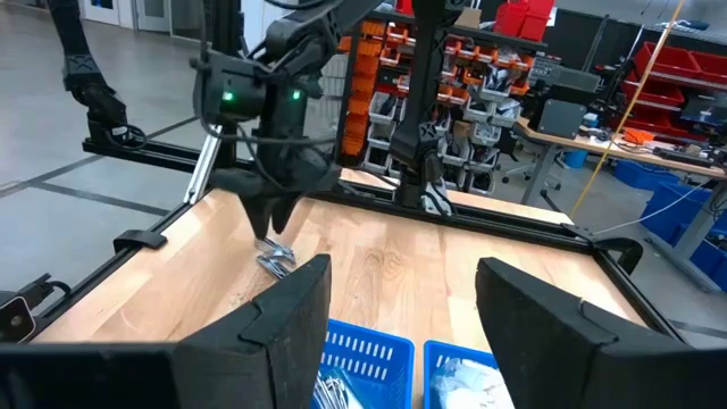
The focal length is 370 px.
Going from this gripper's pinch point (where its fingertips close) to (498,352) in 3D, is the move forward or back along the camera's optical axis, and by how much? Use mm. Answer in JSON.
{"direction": "back", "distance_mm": 20}

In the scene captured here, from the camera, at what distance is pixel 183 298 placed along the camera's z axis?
1.374 feet

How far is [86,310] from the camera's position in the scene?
14.92 inches

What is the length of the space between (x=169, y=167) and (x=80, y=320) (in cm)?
39.8

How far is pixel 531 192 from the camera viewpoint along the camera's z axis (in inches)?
95.75

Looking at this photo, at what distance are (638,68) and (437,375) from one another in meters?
4.378

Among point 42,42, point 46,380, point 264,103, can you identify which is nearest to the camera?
point 46,380

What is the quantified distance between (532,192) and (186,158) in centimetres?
224.9

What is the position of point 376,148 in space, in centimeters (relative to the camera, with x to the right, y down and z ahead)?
(7.5, -38.3, 243.3)

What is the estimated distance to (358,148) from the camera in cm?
260.8

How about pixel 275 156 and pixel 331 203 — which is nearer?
pixel 275 156

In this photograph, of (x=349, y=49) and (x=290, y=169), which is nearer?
(x=290, y=169)

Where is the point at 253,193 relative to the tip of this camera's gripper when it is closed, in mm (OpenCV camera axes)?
(-134, -32, 298)

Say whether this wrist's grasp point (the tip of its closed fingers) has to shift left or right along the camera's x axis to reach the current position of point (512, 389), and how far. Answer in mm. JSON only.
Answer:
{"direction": "right", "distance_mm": 23}

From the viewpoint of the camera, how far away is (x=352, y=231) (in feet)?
2.026

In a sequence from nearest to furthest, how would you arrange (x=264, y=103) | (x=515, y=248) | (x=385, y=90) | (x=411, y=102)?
(x=264, y=103), (x=411, y=102), (x=515, y=248), (x=385, y=90)

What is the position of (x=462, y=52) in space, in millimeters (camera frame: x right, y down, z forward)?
(523, -821, 1954)

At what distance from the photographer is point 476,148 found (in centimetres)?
221.1

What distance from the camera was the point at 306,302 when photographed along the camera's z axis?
0.252 ft

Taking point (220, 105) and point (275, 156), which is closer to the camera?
point (220, 105)

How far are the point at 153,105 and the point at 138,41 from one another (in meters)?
2.926

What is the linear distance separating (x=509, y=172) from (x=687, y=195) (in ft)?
4.198

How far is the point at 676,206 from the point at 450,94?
204.6cm

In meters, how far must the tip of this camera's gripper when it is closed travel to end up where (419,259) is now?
0.482

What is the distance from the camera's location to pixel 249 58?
424 millimetres

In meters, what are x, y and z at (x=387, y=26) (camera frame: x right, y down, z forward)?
(0.136, -1.074, 2.185)

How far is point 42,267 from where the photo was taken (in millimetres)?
1535
